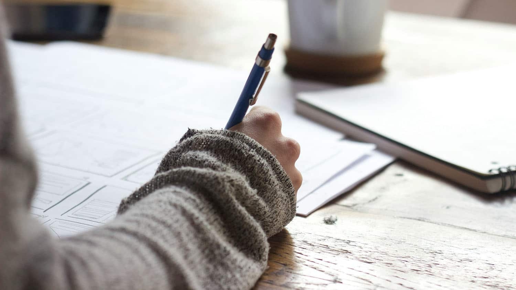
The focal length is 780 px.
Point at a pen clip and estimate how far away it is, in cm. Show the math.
Location: (259, 86)
Opposite edges: (250, 105), (269, 66)
Size in the image = √((269 - 250)² + (105 - 66)²) = 43 px
Actual size ≈ 3.2 cm
Depth = focal length × actual size / size in the image = 780 × 3.2 / 43 = 58.0 cm
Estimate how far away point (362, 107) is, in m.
0.788
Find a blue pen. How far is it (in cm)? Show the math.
Location: (254, 82)
Opposite edges: (228, 128), (275, 34)
Size in the image = √((275 - 228)² + (128 - 34)²) = 105 px
Actual size ≈ 7.9 cm
Depth = focal length × actual size / size in the image = 780 × 7.9 / 105 = 58.7 cm
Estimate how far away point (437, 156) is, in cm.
66.3
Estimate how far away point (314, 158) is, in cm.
68.8
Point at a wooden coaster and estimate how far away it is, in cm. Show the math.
Location: (332, 64)
Opposite edges: (287, 62), (380, 66)
Size in the image = √((380 - 287)² + (66 - 62)²) = 93 px
Actual size ≈ 11.7 cm
Depth = focal length × actual size / size in the image = 780 × 11.7 / 93 = 98.1 cm
